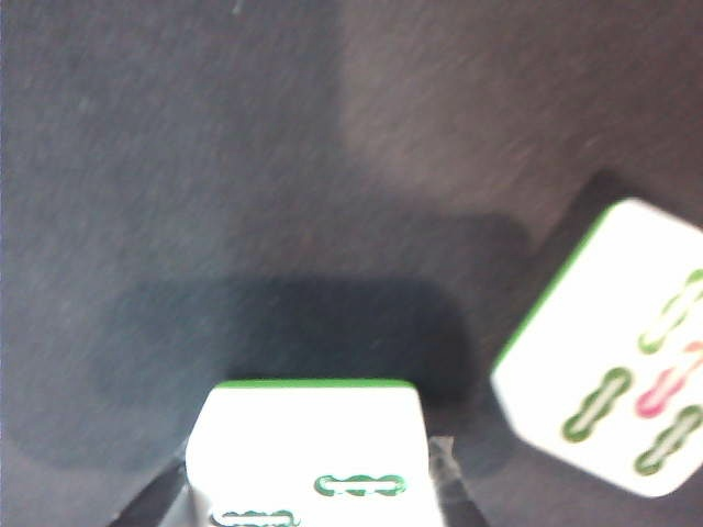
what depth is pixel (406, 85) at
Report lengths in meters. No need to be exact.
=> 0.09
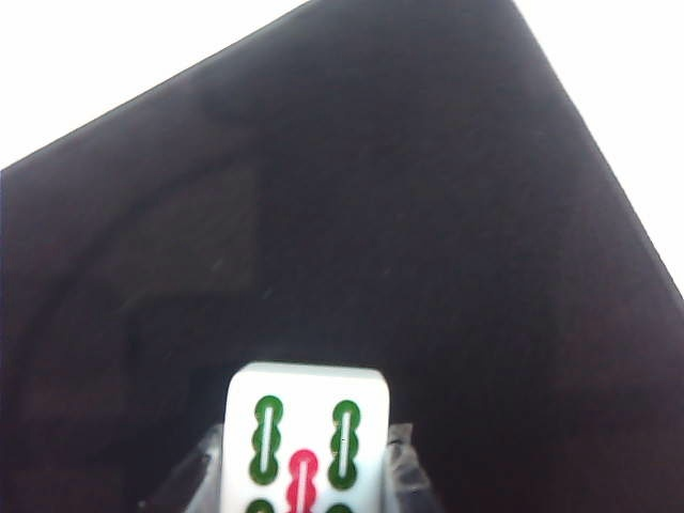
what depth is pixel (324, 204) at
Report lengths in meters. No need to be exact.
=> 0.12
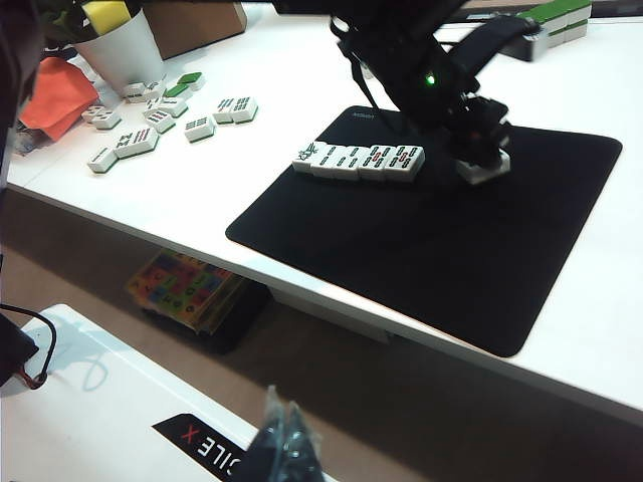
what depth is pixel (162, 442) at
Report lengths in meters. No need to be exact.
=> 0.37
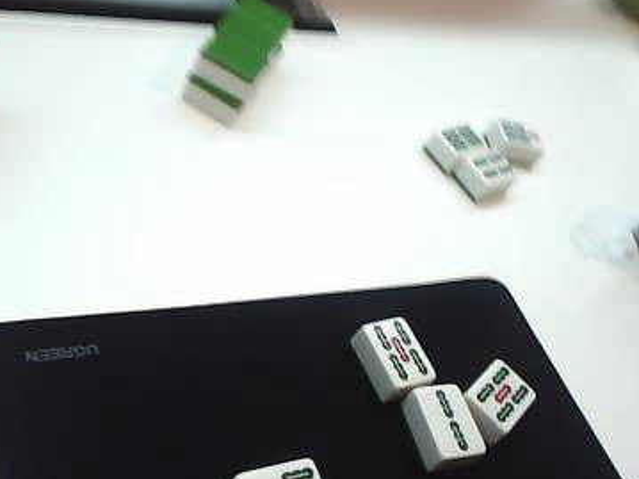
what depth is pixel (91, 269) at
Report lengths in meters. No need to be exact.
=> 0.45
